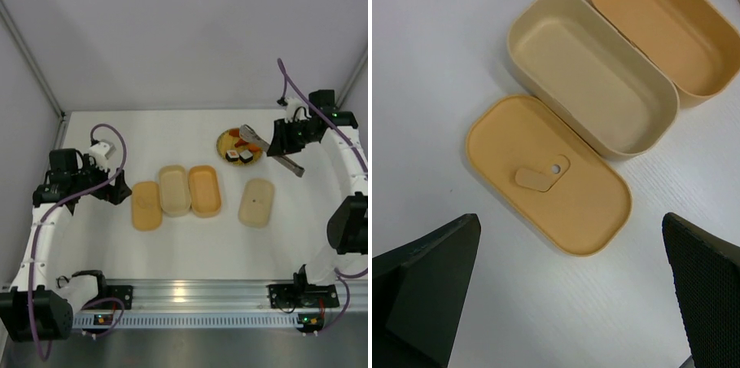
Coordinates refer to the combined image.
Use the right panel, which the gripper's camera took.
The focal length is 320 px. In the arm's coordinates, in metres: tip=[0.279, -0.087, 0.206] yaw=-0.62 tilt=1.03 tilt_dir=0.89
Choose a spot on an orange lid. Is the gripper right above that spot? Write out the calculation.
Orange lid: pixel (545, 177)
Where the gripper would land: (549, 227)
Error right in the picture ≈ -0.006 m
Error up in the picture ≈ 0.053 m
Picture right, in the arm's axes = (cos(yaw), sin(yaw)) = (cos(-0.62), sin(-0.62)) = (0.814, -0.581)
Picture up, in the arm's axes = (-sin(yaw), cos(yaw)) = (0.581, 0.814)
Move = error right · picture right + error up · picture up = -0.006 · (0.814, -0.581) + 0.053 · (0.581, 0.814) = (0.026, 0.047) m
Target = tip + move = (0.279, -0.087) + (0.026, 0.047) = (0.305, -0.040) m
Length of the move = √(0.026² + 0.047²) = 0.054 m
Lined up (within 0.02 m)? 0.054 ≥ 0.02, so no
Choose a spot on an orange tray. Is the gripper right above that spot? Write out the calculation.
Orange tray: pixel (668, 34)
Where the gripper would land: (549, 227)
Error right in the picture ≈ 0.138 m
Error up in the picture ≈ 0.229 m
Picture right, in the arm's axes = (cos(yaw), sin(yaw)) = (cos(-0.62), sin(-0.62)) = (0.814, -0.581)
Picture up, in the arm's axes = (-sin(yaw), cos(yaw)) = (0.581, 0.814)
Move = error right · picture right + error up · picture up = 0.138 · (0.814, -0.581) + 0.229 · (0.581, 0.814) = (0.245, 0.106) m
Target = tip + move = (0.279, -0.087) + (0.245, 0.106) = (0.524, 0.019) m
Length of the move = √(0.245² + 0.106²) = 0.267 m
Lined up (within 0.02 m)? 0.267 ≥ 0.02, so no
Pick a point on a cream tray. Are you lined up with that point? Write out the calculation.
Cream tray: pixel (594, 87)
Where the gripper would land: (549, 227)
Error right in the picture ≈ 0.048 m
Error up in the picture ≈ 0.156 m
Picture right, in the arm's axes = (cos(yaw), sin(yaw)) = (cos(-0.62), sin(-0.62)) = (0.814, -0.581)
Picture up, in the arm's axes = (-sin(yaw), cos(yaw)) = (0.581, 0.814)
Move = error right · picture right + error up · picture up = 0.048 · (0.814, -0.581) + 0.156 · (0.581, 0.814) = (0.130, 0.099) m
Target = tip + move = (0.279, -0.087) + (0.130, 0.099) = (0.409, 0.012) m
Length of the move = √(0.130² + 0.099²) = 0.163 m
Lined up (within 0.02 m)? 0.163 ≥ 0.02, so no
